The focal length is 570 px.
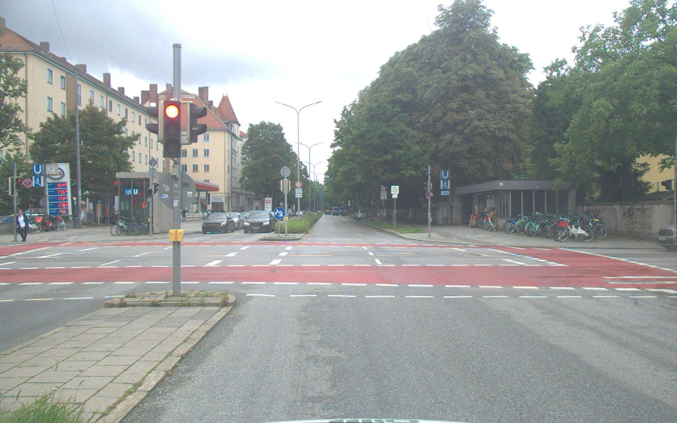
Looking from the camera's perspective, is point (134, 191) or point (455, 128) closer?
point (134, 191)

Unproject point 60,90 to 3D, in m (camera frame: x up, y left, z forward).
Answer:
(12.24, 30.92, 62.09)

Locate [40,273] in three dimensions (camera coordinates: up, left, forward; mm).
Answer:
(-1564, 7578, 14224)

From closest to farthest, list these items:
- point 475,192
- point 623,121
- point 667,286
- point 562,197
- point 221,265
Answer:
point 667,286
point 221,265
point 623,121
point 562,197
point 475,192

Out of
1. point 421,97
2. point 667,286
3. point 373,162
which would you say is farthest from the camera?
point 421,97

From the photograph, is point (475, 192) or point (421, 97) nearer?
point (475, 192)

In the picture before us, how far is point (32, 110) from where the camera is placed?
56358 mm

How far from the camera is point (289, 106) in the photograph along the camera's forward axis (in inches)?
1963

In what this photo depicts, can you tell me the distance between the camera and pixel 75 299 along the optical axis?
9.91m

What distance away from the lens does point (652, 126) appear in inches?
1117

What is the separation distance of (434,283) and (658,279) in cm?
509

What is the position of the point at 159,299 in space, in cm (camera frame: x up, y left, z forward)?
(-136, 291, 895)

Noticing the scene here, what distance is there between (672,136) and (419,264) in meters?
18.1

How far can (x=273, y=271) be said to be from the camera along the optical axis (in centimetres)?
1395

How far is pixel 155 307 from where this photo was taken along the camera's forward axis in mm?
8648

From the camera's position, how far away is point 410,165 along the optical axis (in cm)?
5242

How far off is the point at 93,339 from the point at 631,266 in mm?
13747

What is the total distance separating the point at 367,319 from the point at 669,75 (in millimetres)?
23475

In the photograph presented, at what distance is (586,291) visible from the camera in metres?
10.7

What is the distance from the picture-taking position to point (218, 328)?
723cm

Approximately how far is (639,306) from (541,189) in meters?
31.8

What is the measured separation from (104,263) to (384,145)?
33.1 meters

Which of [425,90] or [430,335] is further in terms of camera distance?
[425,90]
